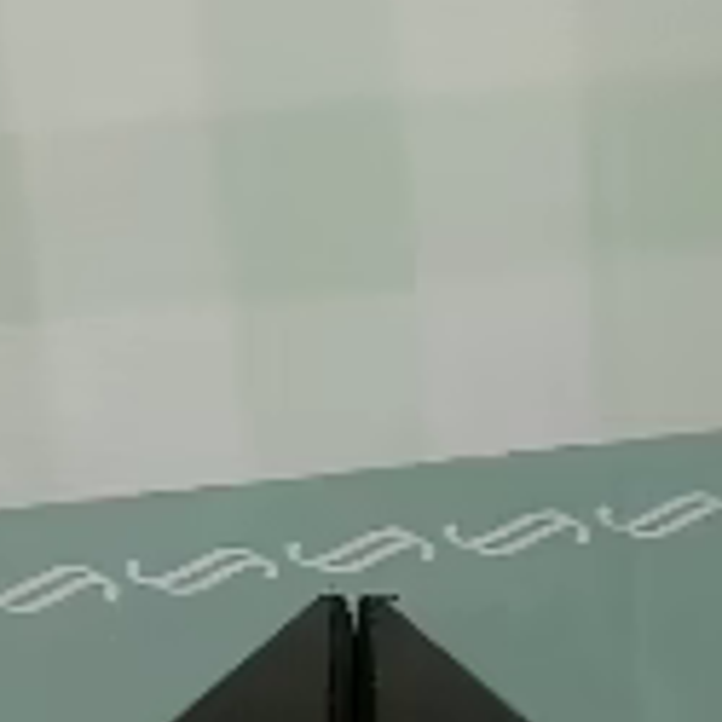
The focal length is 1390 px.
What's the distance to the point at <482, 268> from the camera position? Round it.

31 centimeters

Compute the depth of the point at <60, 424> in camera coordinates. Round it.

30 centimeters

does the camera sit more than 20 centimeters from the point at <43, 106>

yes

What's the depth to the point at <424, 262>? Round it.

31 centimeters

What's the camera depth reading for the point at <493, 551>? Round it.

32 centimeters

